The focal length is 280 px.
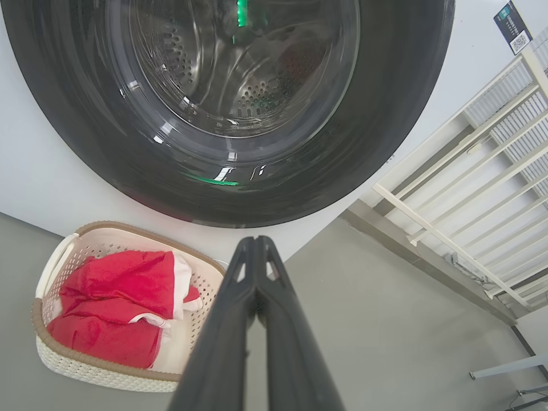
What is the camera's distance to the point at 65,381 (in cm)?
38.3

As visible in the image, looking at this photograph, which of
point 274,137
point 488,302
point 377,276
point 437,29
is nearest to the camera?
point 437,29

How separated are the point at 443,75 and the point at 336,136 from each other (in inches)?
6.47

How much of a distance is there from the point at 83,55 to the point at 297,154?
0.991ft

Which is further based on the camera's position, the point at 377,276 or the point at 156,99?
the point at 377,276

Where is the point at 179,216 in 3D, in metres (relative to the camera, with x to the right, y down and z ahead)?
(-0.154, 0.018, 0.448)

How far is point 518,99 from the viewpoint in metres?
1.383

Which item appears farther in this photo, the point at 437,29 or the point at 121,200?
the point at 121,200

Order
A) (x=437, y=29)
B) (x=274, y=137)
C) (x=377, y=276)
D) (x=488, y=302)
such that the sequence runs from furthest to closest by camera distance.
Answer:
(x=488, y=302)
(x=377, y=276)
(x=274, y=137)
(x=437, y=29)

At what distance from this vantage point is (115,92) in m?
0.359

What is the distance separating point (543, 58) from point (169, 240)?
1.758 m

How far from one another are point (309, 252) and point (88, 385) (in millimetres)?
886

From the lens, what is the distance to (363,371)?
86.2 cm

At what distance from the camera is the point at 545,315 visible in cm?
217.9

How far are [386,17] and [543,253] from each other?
2515mm

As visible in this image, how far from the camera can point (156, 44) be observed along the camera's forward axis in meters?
0.380

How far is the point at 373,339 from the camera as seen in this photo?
1.013 meters

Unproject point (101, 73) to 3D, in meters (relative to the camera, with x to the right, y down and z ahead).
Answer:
(-0.217, -0.168, 0.341)

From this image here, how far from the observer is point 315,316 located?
89.8 cm

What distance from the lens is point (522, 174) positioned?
5.357ft

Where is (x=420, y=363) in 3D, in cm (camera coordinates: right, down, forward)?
(60.1, 64.5, 111.2)

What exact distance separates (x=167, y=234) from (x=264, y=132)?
26.9cm

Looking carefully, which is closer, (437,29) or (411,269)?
(437,29)
